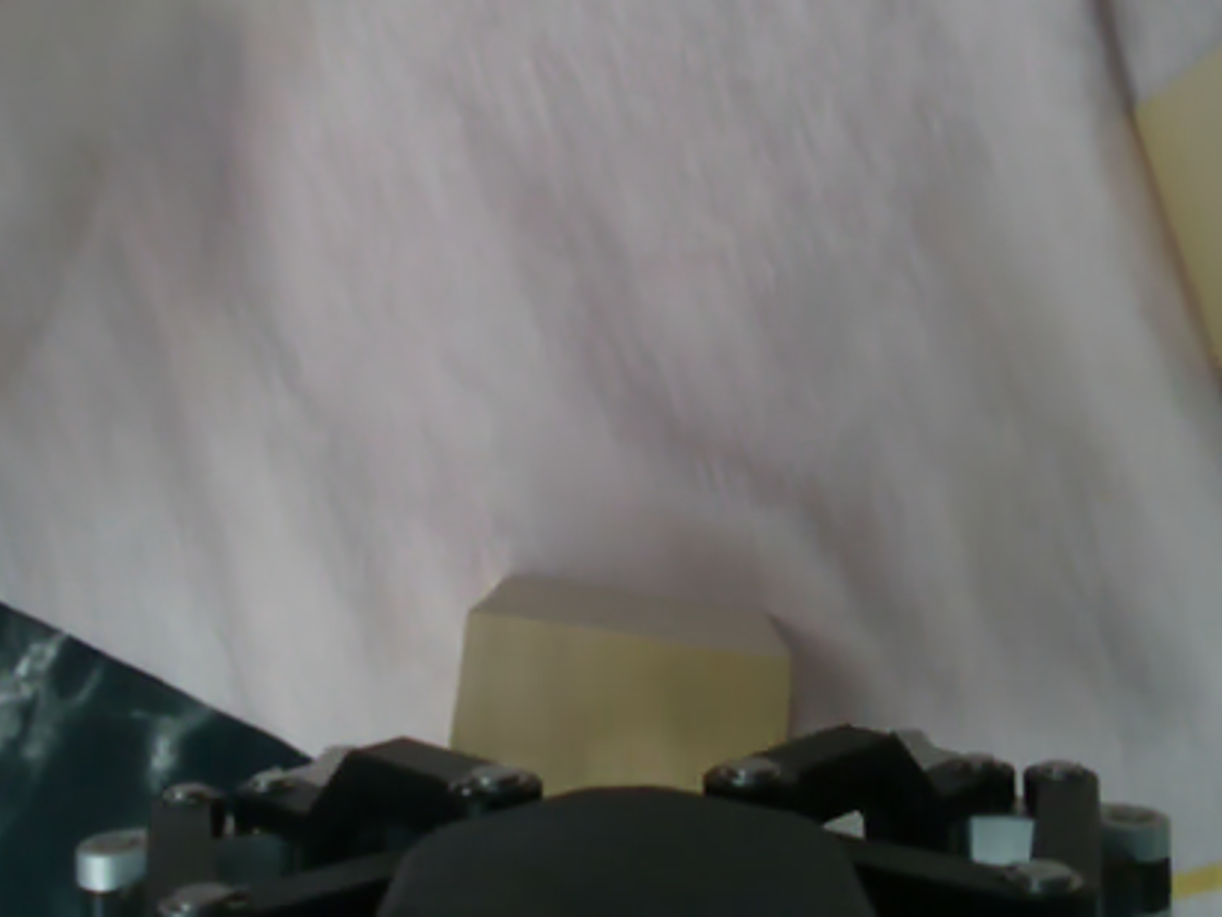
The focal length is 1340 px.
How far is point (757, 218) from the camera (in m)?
0.296
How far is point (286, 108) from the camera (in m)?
0.299
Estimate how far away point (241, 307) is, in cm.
29.8
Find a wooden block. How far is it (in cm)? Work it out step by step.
Position in the image: (621, 684)
Edges: (465, 673), (787, 723)
Size in pixels = sqrt((787 - 465)^2 + (723 - 673)^2) = 326 px
Real size: about 5.7 cm
Depth = focal length * real size / size in pixels = 1340 * 5.7 / 326 = 23.4 cm
